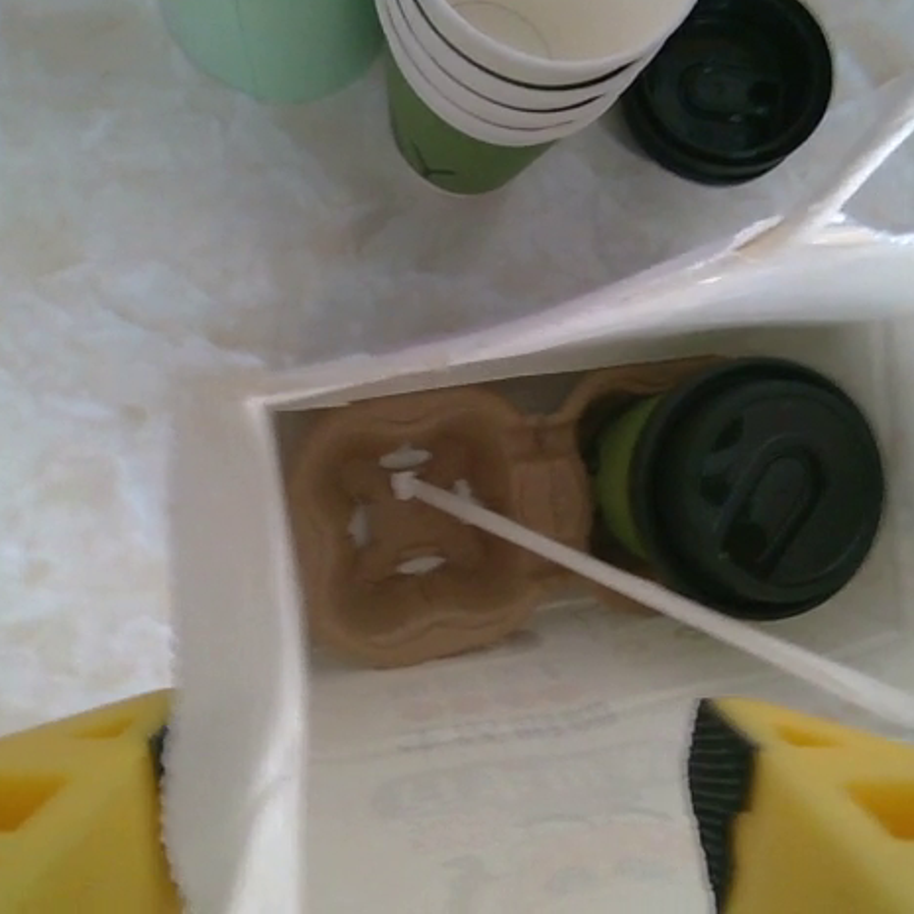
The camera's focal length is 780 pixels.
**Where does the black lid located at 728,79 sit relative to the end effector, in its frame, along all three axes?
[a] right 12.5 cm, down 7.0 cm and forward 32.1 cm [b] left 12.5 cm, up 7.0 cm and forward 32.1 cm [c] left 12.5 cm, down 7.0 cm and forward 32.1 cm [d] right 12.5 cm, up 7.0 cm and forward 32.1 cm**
d

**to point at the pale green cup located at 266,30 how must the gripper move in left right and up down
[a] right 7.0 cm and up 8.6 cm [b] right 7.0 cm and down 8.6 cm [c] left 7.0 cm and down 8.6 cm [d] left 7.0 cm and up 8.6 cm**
d

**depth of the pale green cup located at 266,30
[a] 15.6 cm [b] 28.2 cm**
b

